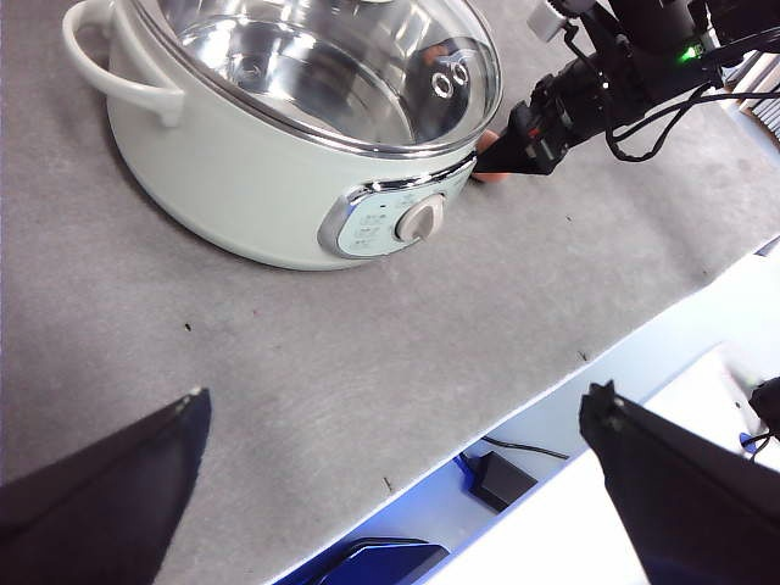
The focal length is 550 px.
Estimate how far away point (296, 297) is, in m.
0.39
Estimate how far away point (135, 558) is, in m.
0.10
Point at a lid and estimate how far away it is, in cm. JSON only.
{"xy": [363, 76], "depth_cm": 45.8}
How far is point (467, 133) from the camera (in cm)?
34.1
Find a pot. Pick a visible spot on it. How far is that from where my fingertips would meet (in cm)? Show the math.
Where the fingertips would meet: pixel (398, 404), depth ≈ 13.3 cm
Pot: pixel (305, 131), depth ≈ 27.9 cm
Forward = object depth - fingertip depth = 27.9 - 13.3 = 14.6 cm
Right of the fingertips ≈ -4.7 cm
Down from the fingertips ≈ -10.9 cm
Straight-line distance = √(forward² + right² + down²) = √(14.6² + (-4.7)² + (-10.9)²) = 18.8 cm
